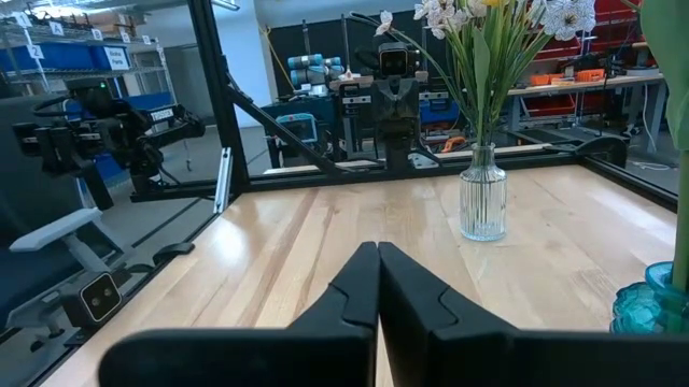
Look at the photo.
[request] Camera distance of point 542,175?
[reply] 0.655 metres, roughly.
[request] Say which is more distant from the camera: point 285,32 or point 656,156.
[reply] Point 285,32, it's more distant.
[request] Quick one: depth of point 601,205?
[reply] It's about 0.514 metres away.
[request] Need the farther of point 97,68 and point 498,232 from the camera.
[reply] Point 97,68 is further away.
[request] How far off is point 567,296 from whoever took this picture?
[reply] That's 0.342 metres.
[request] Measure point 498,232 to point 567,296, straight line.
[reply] 0.130 metres or so.
